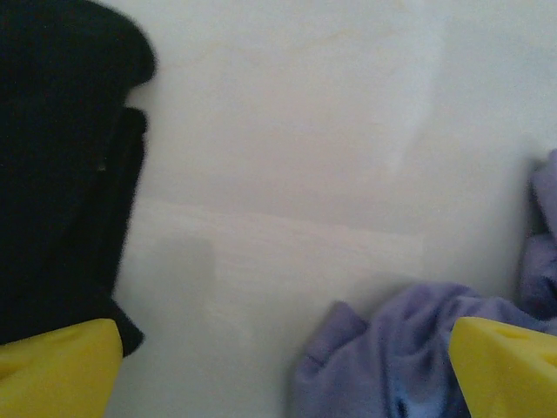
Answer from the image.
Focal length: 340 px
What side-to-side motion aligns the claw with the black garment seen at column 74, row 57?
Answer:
0.06 m to the left
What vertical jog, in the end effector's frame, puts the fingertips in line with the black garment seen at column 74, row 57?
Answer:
0.07 m up
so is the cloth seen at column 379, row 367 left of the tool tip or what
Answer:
no
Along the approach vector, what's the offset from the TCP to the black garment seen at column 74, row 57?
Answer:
roughly 0.03 m
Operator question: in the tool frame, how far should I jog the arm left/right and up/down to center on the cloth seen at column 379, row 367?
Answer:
0.03 m to the right and 0.02 m down
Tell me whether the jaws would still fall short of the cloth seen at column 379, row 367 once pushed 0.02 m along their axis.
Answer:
no
